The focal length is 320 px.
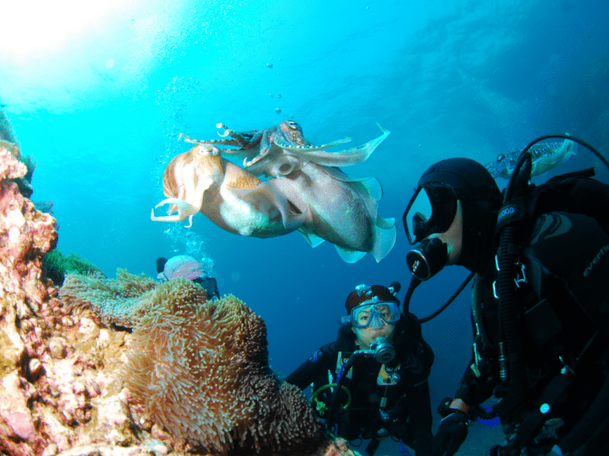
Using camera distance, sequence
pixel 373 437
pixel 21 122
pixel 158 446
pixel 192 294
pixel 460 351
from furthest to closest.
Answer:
pixel 21 122, pixel 460 351, pixel 373 437, pixel 192 294, pixel 158 446

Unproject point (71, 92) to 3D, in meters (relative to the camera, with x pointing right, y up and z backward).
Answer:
(-17.80, 10.46, -25.64)

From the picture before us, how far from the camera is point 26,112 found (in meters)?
27.9

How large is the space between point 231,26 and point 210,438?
2200cm

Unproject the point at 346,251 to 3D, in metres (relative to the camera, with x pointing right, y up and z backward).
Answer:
(0.43, -0.23, -3.15)

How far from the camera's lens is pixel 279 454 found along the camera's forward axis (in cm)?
224

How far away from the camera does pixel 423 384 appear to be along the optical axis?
508 cm

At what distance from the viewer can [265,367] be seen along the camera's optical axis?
2377mm

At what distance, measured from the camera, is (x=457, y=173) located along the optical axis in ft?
6.84

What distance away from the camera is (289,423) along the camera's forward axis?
2.21 m

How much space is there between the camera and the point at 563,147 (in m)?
6.03

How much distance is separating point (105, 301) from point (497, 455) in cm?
298

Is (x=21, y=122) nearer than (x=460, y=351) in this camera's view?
No

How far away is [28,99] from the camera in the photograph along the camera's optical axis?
26402 millimetres

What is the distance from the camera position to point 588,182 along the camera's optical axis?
5.59 ft

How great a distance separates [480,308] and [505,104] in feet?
88.4

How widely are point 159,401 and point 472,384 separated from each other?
2255 millimetres

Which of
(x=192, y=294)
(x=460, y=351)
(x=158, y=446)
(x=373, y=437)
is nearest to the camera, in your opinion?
(x=158, y=446)

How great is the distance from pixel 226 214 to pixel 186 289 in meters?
0.59

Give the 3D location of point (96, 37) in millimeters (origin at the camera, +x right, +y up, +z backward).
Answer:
(-12872, 11862, -20636)

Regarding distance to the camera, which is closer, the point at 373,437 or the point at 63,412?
the point at 63,412

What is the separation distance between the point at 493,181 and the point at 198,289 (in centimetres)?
225

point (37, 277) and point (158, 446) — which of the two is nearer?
point (158, 446)
